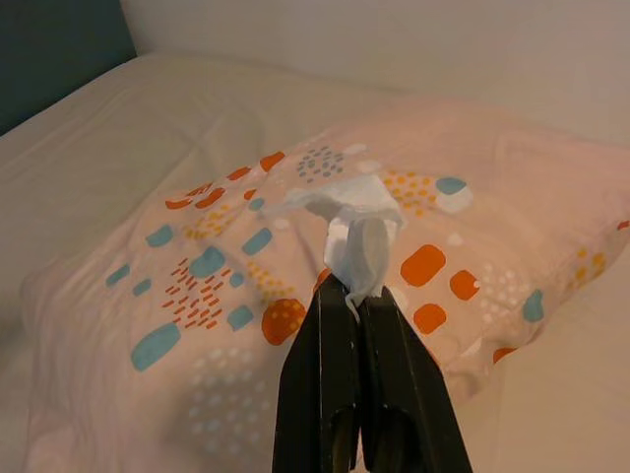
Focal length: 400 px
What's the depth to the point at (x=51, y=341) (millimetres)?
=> Looks like 326 millimetres.
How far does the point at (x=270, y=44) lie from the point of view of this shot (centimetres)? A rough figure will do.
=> Looks like 85 centimetres.
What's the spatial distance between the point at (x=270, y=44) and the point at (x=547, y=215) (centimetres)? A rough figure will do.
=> Just about 70 centimetres.
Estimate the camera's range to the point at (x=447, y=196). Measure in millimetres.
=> 338 millimetres or so.
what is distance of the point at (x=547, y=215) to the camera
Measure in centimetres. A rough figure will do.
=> I'd estimate 34 centimetres.
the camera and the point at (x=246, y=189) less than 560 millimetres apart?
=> yep
